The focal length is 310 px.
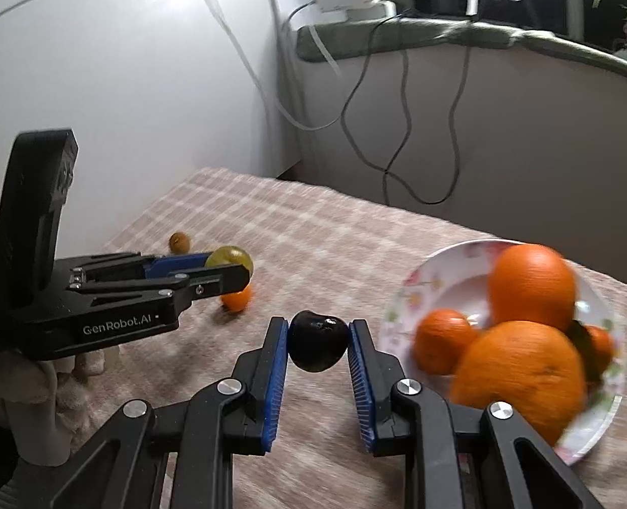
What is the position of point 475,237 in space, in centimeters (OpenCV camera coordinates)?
(15.8, -1.6, 27.4)

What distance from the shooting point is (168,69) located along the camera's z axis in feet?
1.298

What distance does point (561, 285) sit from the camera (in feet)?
0.448

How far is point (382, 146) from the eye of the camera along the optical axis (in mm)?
569

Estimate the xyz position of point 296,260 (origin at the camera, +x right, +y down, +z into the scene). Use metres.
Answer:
(-0.016, 0.005, 0.291)

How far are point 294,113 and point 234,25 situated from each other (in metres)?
0.254

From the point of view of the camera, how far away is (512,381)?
102 mm

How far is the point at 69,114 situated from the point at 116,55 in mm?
111

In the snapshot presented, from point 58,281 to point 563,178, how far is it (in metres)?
0.648

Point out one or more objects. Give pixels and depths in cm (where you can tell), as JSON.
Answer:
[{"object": "small tangerine", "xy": [237, 299]}, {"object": "floral plate", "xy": [403, 294], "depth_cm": 20.1}, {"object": "small dark plum-like fruit", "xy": [318, 342], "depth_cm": 11.0}]

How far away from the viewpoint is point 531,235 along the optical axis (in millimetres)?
501

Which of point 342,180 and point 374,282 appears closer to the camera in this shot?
point 374,282

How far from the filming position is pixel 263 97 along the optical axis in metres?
0.582

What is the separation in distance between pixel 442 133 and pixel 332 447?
1.688 ft

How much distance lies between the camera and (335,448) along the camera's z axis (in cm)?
16.0

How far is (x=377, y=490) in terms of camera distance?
135 millimetres

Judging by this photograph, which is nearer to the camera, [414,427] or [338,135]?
[414,427]
